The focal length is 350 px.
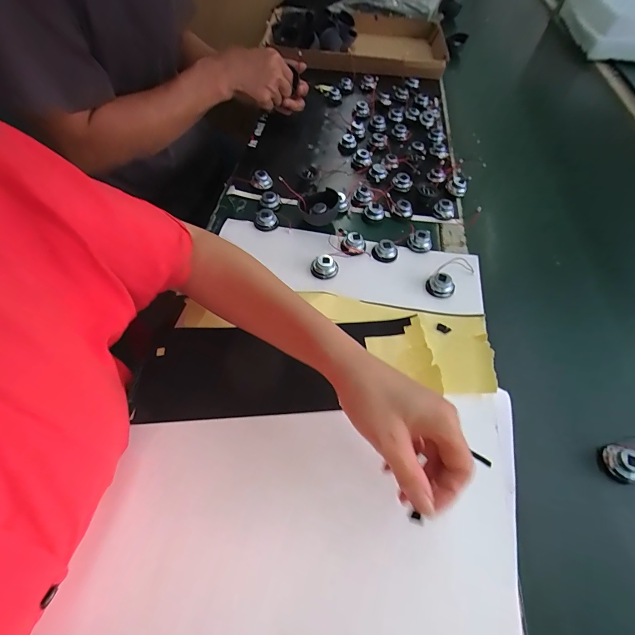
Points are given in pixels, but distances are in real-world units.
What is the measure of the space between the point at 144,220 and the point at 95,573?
0.31m

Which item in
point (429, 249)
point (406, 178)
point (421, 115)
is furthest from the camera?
point (421, 115)

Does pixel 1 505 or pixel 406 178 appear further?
pixel 406 178

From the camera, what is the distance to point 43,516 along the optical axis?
0.21 meters

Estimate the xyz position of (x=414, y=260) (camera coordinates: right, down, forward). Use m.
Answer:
(0.140, -0.082, 0.503)

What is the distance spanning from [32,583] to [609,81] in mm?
1634

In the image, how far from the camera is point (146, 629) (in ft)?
0.97

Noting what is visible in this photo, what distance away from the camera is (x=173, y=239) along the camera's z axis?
333 millimetres

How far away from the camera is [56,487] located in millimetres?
214

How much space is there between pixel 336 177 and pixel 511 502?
0.52 metres

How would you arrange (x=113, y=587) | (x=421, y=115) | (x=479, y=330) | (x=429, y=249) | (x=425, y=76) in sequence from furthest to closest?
(x=425, y=76) > (x=421, y=115) > (x=429, y=249) > (x=479, y=330) > (x=113, y=587)

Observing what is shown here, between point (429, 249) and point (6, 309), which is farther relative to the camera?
point (429, 249)

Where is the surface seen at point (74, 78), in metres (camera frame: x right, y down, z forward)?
(-0.328, -0.323, 0.469)

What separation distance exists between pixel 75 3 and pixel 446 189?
583mm

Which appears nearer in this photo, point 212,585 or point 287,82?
point 212,585

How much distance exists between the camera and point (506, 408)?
37.0 centimetres

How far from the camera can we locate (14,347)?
201 mm

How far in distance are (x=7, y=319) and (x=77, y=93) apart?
444mm

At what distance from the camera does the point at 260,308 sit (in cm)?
31.1

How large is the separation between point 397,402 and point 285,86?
0.60 m

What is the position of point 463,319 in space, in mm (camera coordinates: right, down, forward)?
(183, 2, 435)

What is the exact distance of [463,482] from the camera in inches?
9.96

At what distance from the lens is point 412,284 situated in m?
0.48
